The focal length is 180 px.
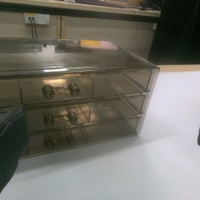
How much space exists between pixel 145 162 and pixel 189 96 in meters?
0.248

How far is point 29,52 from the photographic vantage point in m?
0.207

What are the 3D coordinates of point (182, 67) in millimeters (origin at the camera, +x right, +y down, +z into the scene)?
(282, -112, 624)

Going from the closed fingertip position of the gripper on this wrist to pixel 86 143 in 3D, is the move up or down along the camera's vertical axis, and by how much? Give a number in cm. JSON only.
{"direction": "down", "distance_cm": 4.8}

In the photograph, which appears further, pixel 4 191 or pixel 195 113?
pixel 195 113

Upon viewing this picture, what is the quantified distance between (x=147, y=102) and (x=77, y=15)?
130.6cm

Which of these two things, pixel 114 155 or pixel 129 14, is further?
pixel 129 14

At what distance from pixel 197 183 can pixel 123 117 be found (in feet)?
0.363

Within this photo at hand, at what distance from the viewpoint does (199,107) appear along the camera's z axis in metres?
0.368

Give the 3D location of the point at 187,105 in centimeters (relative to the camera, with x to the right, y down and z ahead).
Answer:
(17.5, 1.1, 36.5)

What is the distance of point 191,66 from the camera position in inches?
25.30

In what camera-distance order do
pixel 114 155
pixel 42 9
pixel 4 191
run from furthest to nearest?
pixel 42 9, pixel 114 155, pixel 4 191

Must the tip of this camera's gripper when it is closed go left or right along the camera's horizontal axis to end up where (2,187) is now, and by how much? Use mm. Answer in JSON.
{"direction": "left", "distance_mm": 43}

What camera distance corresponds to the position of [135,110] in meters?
0.236

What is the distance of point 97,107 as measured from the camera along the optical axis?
0.677 feet

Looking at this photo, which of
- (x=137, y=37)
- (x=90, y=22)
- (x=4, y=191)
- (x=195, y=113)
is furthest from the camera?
(x=137, y=37)

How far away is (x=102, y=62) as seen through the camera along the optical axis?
0.685ft

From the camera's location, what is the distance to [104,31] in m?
1.542

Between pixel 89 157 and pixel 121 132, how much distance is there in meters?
0.056

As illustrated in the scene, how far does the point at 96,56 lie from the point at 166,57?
54.99 inches

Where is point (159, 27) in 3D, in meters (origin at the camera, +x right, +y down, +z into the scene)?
(0.475, -0.576, 1.456)

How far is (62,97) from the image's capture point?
181mm

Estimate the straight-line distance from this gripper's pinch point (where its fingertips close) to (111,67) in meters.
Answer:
0.089

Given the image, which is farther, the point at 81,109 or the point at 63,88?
the point at 81,109

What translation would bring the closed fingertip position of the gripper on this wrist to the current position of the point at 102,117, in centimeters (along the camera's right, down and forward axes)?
(-0.4, 1.4, 10.4)

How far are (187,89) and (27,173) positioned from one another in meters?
0.389

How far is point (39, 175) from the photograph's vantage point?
0.185 metres
